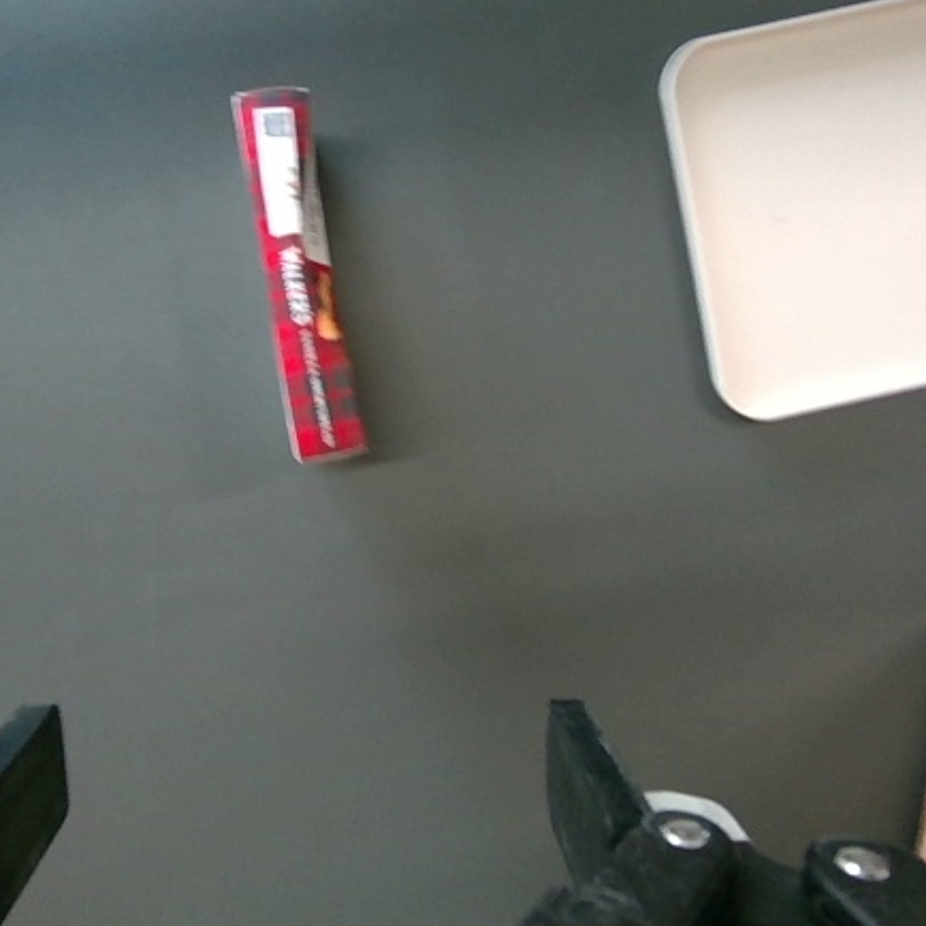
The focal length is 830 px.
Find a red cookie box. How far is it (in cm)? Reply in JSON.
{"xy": [301, 278], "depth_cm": 49.5}
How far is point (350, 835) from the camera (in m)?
0.61
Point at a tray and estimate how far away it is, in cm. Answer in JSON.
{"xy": [739, 327], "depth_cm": 58.2}
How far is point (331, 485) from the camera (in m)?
0.58
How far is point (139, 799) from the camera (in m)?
0.60
